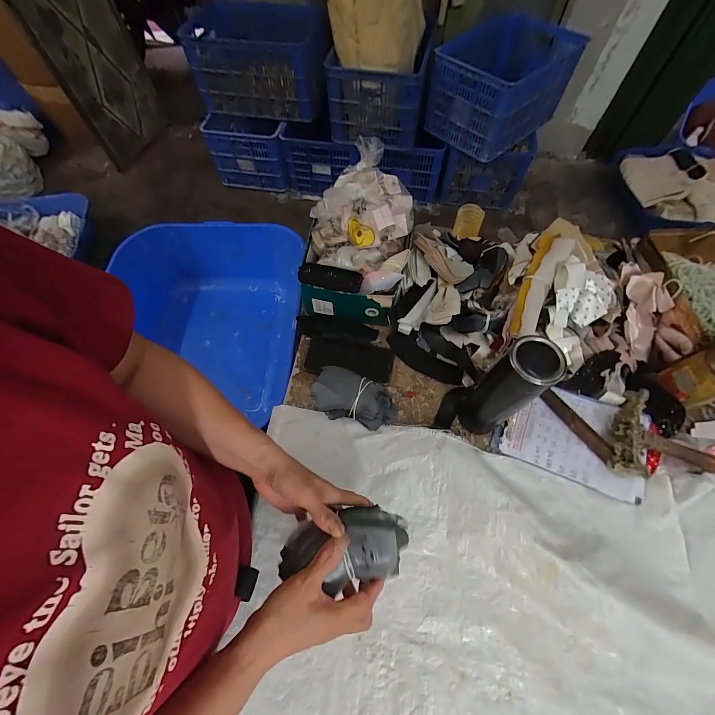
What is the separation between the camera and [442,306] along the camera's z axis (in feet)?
2.047

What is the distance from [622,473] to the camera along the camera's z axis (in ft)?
1.602

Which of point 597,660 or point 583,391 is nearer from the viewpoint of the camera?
point 597,660

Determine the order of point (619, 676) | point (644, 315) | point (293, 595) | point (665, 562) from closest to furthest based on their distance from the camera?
point (293, 595) < point (619, 676) < point (665, 562) < point (644, 315)

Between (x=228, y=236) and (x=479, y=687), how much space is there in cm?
105.6

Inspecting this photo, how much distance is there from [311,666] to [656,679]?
0.432 metres

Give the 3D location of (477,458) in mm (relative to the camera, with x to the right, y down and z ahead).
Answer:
(192, 161, 521)

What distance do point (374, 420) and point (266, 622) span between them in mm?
316

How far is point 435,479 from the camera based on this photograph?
1.665ft

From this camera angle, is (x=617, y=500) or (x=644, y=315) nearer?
(x=617, y=500)

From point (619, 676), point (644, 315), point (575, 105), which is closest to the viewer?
point (619, 676)

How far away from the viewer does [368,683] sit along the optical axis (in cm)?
40.9

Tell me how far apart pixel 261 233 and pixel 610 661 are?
3.497ft

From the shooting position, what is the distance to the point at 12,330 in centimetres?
16.4

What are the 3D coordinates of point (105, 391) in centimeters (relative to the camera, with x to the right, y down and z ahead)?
(-15.2, 2.0, 19.8)

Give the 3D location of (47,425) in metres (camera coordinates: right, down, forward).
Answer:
(-0.156, 0.034, 0.165)

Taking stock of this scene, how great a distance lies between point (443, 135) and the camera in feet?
5.606

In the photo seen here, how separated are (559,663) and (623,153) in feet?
8.406

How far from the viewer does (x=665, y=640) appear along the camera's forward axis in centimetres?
40.3

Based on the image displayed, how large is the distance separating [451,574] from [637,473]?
30.9 cm

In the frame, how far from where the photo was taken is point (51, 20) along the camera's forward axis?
144.7 cm

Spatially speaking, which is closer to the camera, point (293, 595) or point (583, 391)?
point (293, 595)

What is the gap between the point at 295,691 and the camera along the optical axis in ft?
1.327
